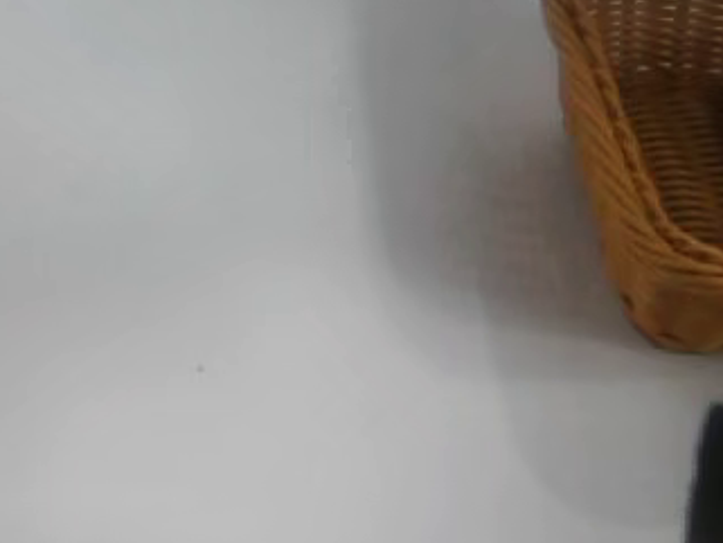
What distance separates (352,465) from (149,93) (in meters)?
0.20

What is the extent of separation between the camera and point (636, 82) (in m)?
0.53

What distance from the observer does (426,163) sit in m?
0.50

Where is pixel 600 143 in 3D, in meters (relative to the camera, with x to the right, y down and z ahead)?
(0.085, -0.046, 0.417)

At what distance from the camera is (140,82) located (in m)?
0.51

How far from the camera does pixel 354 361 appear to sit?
43.4 centimetres

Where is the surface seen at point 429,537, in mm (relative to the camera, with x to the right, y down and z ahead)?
(22, 89, 394)

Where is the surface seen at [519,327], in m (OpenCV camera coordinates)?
(0.060, 0.022, 0.451)

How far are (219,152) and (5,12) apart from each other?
0.13m

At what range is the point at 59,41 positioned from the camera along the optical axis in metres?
0.52

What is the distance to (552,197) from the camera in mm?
496

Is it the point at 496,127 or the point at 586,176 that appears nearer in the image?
the point at 586,176

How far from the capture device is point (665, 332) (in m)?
0.42

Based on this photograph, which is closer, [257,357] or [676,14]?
[257,357]

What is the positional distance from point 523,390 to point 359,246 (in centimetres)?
8.9

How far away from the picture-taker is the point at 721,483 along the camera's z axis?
0.12 meters

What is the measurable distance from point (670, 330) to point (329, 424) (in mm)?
125

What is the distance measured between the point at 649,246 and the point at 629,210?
1.8 centimetres

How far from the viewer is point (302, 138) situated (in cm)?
50.3

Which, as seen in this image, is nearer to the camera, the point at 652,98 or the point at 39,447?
the point at 39,447

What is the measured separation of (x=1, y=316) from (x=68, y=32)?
0.16 m
